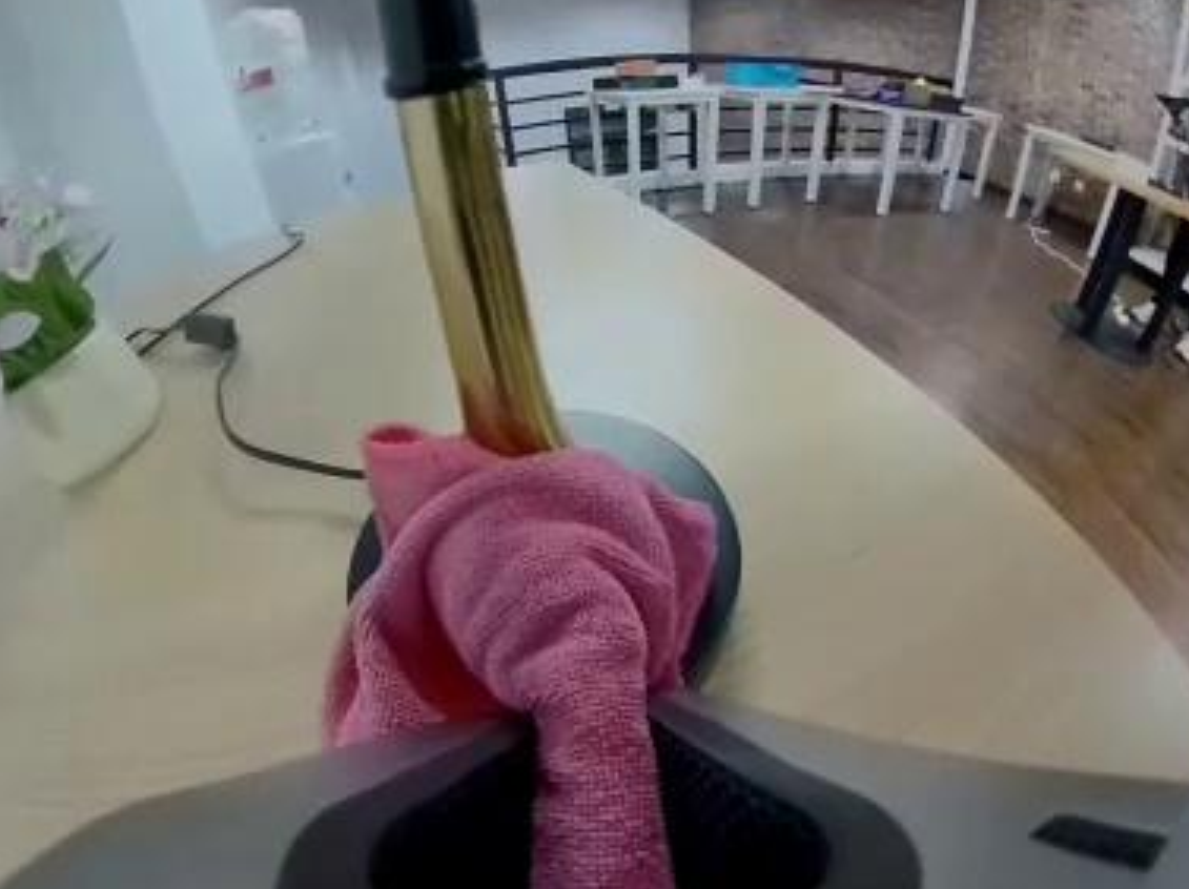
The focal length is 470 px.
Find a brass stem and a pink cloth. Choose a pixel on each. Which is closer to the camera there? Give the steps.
Brass stem: pixel (452, 152), depth ≈ 7.1 cm
Pink cloth: pixel (544, 584), depth ≈ 10.0 cm
Depths: 7.1 < 10.0
Closer: brass stem
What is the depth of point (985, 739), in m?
0.11
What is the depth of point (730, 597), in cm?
13.8
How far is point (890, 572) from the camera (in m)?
0.15
